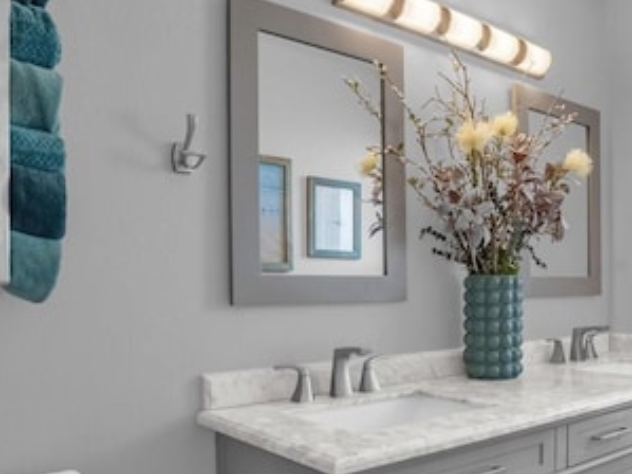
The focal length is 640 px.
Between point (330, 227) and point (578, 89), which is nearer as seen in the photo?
point (330, 227)

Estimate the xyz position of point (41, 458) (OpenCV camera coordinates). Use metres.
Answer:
(-0.57, 0.47, 1.39)

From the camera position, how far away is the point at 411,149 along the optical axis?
6.72ft

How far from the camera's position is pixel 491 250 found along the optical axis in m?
1.97

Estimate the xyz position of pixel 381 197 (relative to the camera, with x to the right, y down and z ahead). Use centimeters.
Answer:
(21, -11, 194)

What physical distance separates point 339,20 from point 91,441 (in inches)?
51.5

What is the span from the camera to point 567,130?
8.49 ft

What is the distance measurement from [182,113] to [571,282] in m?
1.68

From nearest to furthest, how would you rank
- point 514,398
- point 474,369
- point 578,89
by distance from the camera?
point 514,398
point 474,369
point 578,89

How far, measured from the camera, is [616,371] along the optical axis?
2273mm

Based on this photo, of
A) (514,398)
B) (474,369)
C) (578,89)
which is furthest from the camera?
(578,89)

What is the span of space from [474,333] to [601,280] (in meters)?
1.00

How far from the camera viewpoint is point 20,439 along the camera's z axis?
54.0 inches

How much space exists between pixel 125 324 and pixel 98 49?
0.61m

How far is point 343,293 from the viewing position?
1825 millimetres

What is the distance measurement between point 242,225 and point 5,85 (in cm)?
58

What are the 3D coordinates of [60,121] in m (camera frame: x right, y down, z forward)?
(-0.53, -0.24, 1.47)

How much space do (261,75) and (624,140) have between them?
69.3 inches

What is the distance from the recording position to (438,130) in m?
2.13

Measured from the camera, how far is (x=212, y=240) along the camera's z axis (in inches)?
64.4

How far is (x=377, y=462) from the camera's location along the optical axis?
113 centimetres

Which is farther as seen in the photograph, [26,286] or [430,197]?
[430,197]

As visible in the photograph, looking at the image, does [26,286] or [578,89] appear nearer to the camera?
[26,286]
